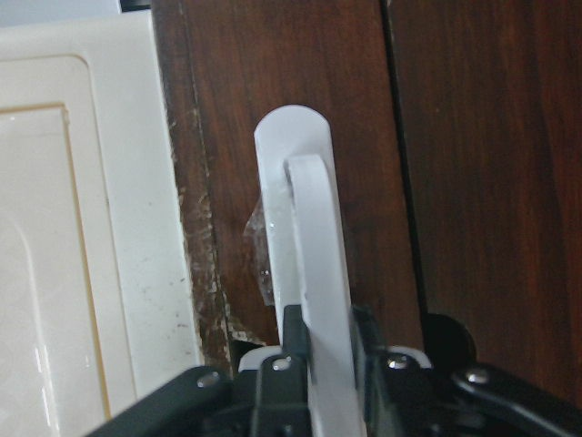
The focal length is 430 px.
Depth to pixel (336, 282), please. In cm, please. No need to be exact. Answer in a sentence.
Pixel (336, 282) appears at a camera distance of 14 centimetres.

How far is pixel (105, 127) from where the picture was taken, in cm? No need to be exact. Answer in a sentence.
In camera coordinates, pixel (105, 127) has a depth of 17 centimetres.

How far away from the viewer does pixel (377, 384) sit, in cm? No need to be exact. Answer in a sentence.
The distance between the lens and pixel (377, 384) is 11 centimetres.

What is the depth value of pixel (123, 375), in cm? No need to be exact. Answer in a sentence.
The camera is separated from pixel (123, 375) by 17 centimetres.

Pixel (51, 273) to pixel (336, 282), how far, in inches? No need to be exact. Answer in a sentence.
Between pixel (51, 273) and pixel (336, 282), the distance is 4 inches.

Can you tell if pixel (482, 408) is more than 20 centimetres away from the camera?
nope

